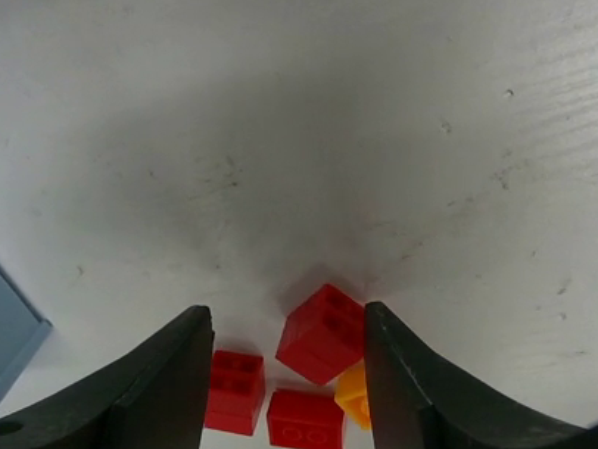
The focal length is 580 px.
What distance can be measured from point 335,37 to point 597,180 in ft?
0.21

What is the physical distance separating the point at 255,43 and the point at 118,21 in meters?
0.03

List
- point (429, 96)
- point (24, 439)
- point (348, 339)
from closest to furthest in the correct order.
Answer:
point (24, 439), point (429, 96), point (348, 339)

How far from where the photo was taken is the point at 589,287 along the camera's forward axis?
14.0 cm

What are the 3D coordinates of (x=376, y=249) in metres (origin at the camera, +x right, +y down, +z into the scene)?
(0.019, 0.006, 0.146)

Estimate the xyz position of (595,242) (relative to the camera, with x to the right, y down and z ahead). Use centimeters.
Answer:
(6.8, 0.4, 13.2)

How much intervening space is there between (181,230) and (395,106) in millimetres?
66

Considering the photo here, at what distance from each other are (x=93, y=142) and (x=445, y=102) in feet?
0.28

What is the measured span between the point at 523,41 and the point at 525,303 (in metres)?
0.07

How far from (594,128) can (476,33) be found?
32 mm

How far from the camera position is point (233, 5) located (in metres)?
0.12

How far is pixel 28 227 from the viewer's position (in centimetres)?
16.6

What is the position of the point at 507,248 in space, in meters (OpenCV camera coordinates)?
(0.050, 0.006, 0.138)

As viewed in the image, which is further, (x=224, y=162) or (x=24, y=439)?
(x=224, y=162)

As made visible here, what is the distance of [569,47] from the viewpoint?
4.31 inches

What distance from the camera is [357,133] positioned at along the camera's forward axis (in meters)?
0.13

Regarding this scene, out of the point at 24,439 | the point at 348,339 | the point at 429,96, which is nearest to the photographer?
the point at 24,439

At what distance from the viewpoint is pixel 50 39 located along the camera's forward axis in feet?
0.43

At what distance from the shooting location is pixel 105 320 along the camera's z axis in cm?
18.3

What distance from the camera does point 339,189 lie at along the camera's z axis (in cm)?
13.8

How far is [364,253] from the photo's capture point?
148 mm

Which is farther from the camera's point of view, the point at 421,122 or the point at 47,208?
the point at 47,208

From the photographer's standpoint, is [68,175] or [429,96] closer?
[429,96]
